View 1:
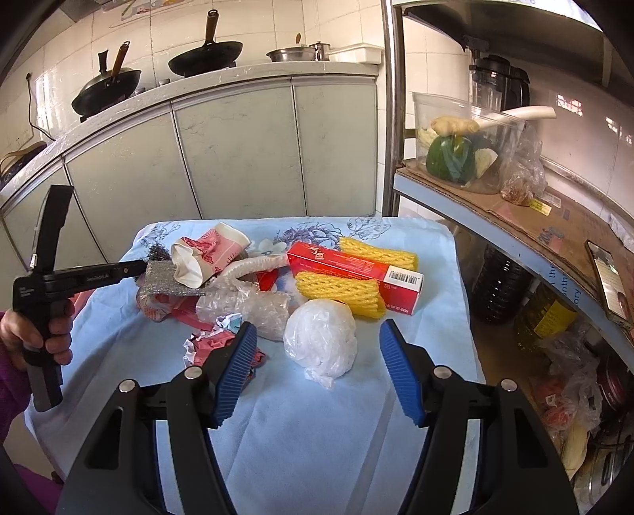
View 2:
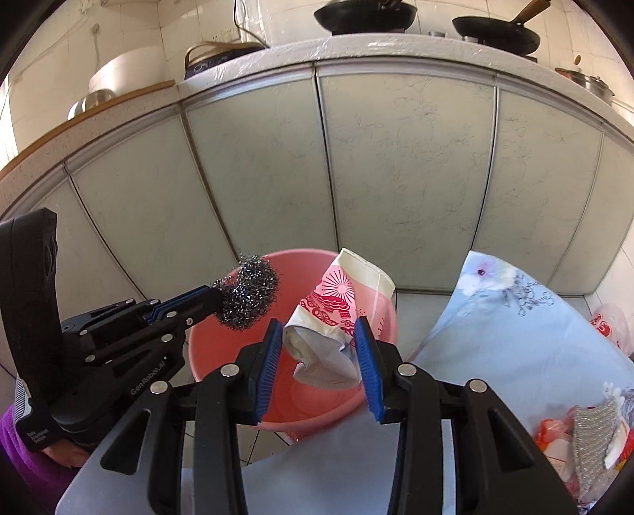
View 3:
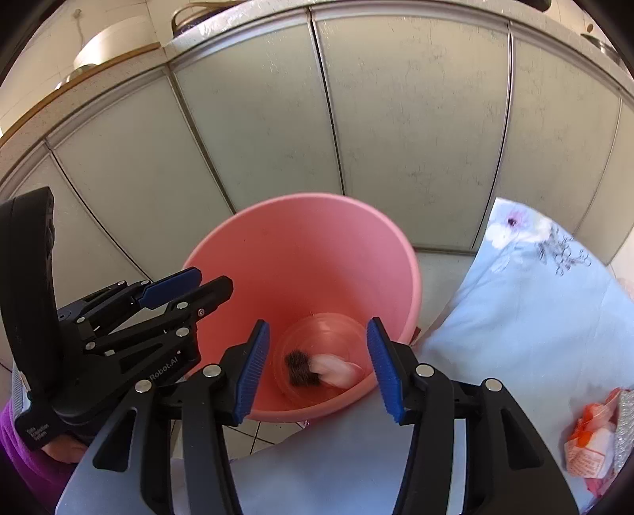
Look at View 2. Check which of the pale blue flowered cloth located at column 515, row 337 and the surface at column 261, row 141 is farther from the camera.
The farther one is the surface at column 261, row 141.
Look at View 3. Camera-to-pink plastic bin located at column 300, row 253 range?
That's 307 mm.
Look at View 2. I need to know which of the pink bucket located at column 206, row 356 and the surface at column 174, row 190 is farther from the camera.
It would be the surface at column 174, row 190.
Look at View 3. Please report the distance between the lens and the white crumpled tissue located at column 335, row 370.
Estimated at 304 mm.
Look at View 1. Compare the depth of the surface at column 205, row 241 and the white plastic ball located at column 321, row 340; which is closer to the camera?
The white plastic ball located at column 321, row 340 sits closer.
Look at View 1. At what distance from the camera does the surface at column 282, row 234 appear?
Close to 324 mm.
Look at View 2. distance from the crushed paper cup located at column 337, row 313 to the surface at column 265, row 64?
It's about 527 mm.
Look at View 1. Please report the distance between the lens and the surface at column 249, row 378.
The depth is 186 mm.
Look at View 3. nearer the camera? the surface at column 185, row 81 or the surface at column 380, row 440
The surface at column 380, row 440, it seems.
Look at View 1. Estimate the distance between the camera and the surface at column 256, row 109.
About 647 mm from the camera.
